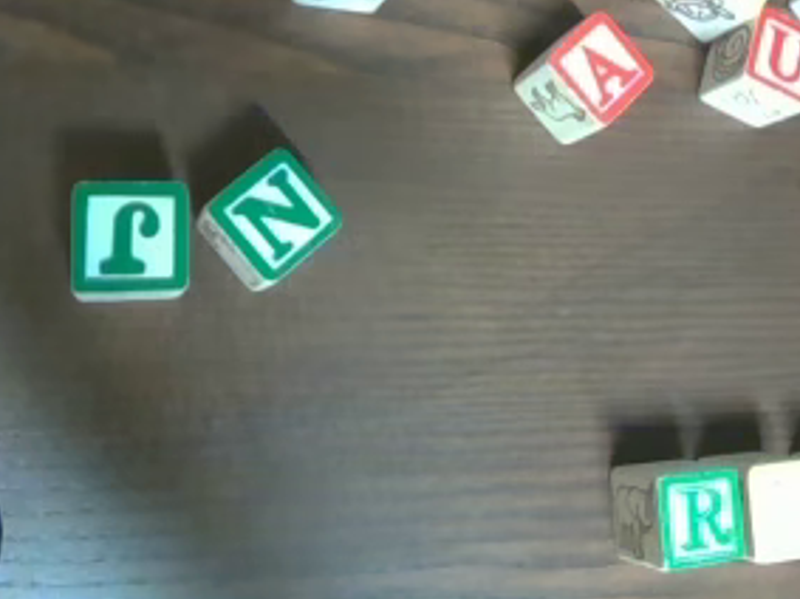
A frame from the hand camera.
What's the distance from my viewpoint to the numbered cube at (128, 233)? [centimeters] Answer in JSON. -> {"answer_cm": 24.6}
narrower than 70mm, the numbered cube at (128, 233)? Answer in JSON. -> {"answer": true}
